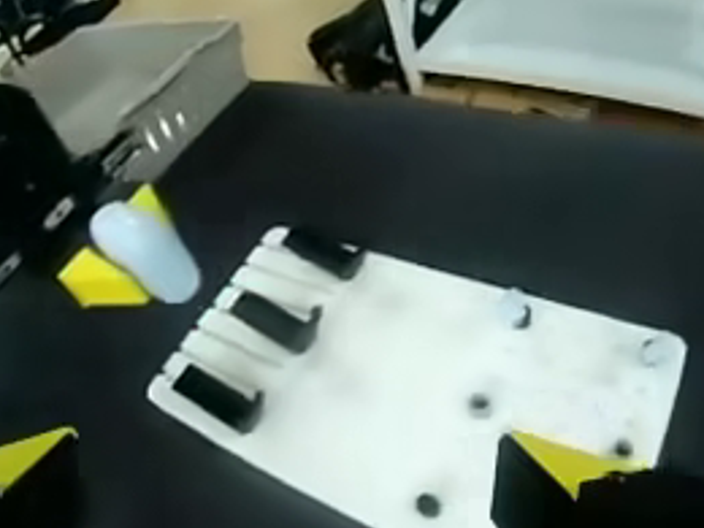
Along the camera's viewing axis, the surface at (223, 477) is 309 millimetres out.
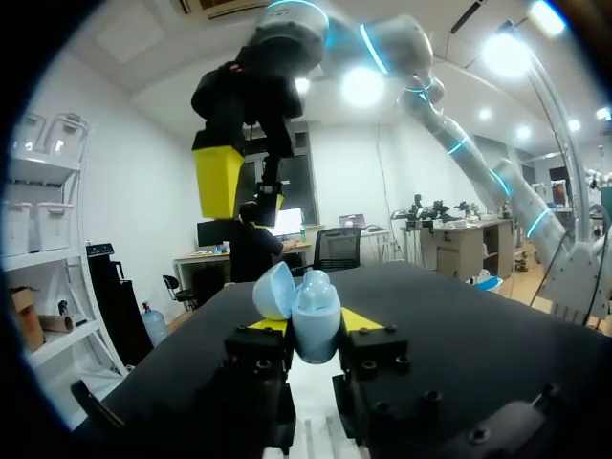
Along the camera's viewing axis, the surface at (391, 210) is 2785 millimetres out.
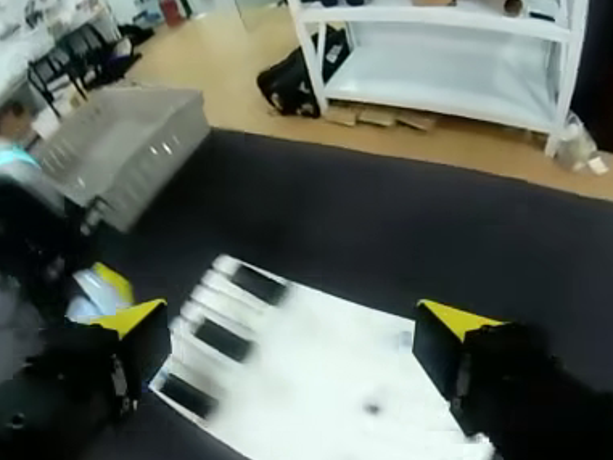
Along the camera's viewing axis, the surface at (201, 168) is 450 millimetres out.
